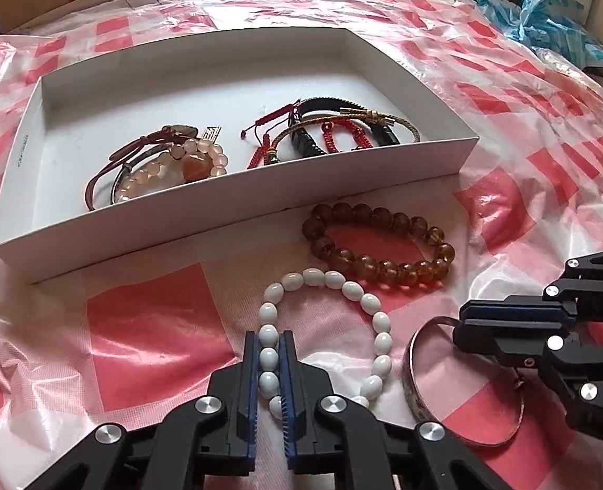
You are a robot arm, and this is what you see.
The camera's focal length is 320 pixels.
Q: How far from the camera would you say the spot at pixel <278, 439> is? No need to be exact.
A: 4 in
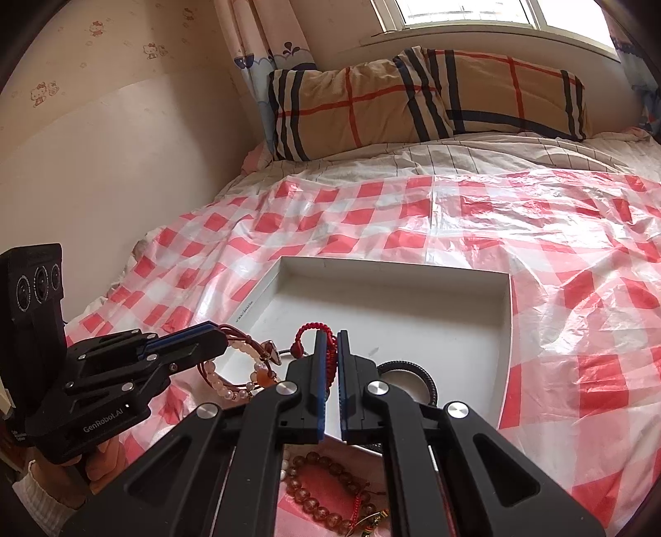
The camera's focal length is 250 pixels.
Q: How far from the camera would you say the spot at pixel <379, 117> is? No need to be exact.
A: 27 in
